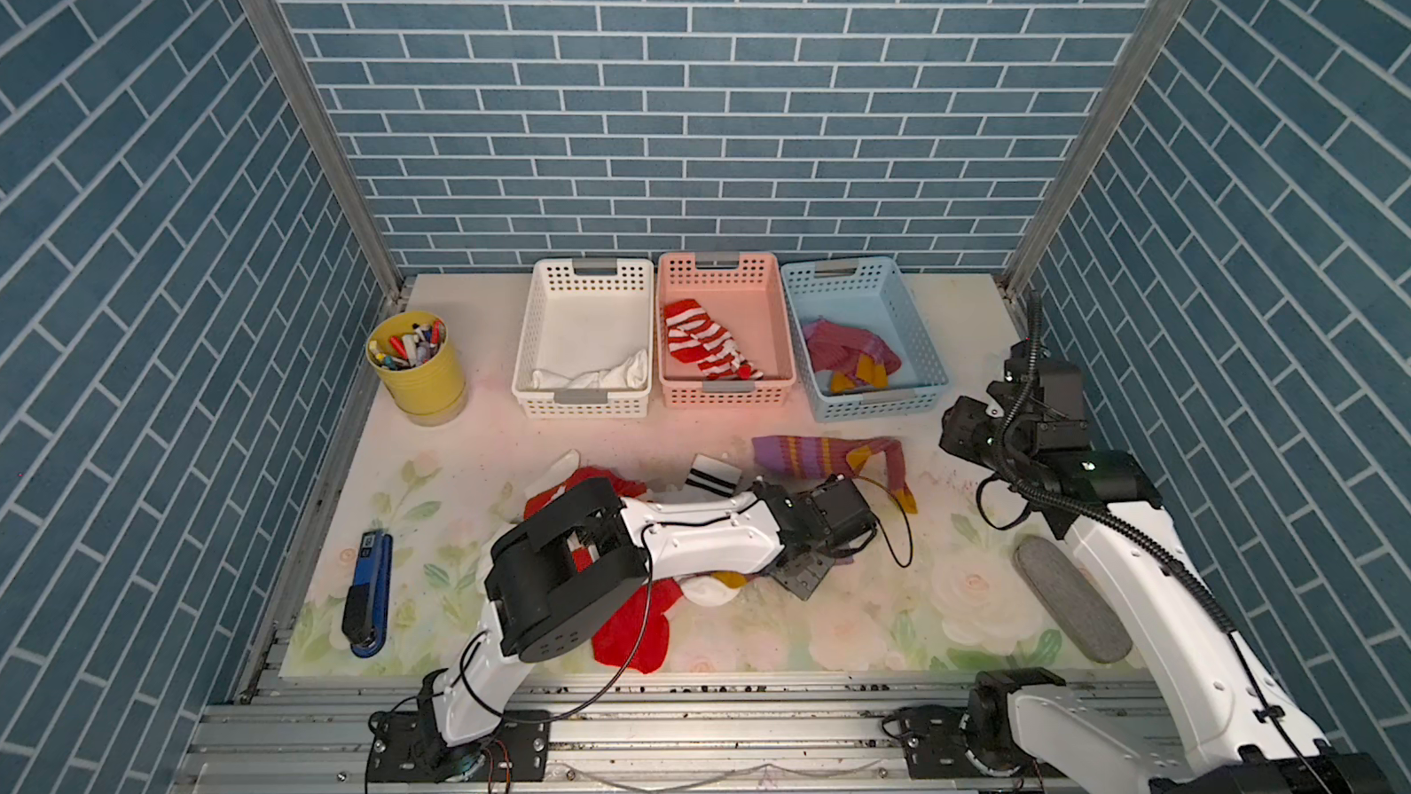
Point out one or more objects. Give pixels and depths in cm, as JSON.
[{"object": "red white striped sock", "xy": [703, 341], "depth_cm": 107.2}, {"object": "white plastic basket", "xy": [582, 347], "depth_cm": 113.9}, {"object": "pink plastic basket", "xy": [724, 341], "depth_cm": 107.4}, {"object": "blue plastic basket", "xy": [866, 351], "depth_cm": 103.7}, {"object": "yellow pen cup", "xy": [410, 351], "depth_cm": 96.5}, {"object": "aluminium front rail", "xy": [637, 770], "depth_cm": 74.1}]
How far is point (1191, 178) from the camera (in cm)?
84.9
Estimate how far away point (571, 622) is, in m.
0.480
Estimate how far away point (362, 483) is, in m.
0.976
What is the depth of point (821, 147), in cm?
105.0
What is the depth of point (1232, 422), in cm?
78.3
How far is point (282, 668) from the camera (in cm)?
81.3
